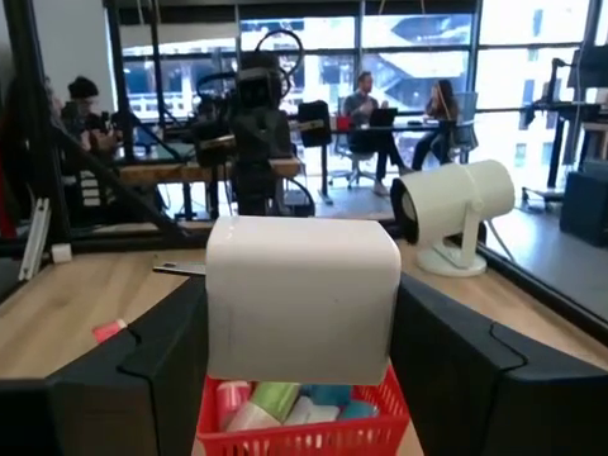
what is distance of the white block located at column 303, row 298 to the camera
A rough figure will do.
about 0.1 meters
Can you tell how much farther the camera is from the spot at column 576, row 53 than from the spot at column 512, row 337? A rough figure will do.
about 3.4 meters
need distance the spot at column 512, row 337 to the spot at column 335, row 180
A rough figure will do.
about 4.1 meters
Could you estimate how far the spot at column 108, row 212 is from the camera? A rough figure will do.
about 1.7 meters
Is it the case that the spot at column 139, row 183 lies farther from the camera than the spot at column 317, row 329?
yes
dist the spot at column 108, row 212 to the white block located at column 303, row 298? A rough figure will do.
about 1.8 meters
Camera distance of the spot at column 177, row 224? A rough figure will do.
about 0.8 meters
